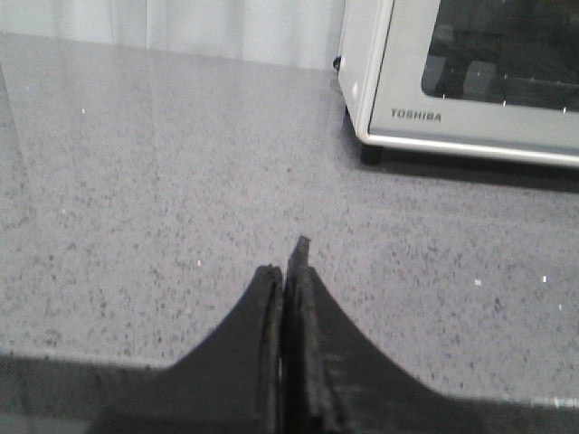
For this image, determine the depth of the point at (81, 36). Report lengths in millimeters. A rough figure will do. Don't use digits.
Seven hundred thirty-nine millimetres
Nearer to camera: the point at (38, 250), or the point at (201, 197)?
The point at (38, 250)
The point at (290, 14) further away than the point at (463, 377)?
Yep
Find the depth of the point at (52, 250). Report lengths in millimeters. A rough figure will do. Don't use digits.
Two hundred forty-one millimetres
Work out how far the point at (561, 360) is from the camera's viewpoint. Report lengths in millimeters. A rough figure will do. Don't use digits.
Two hundred six millimetres
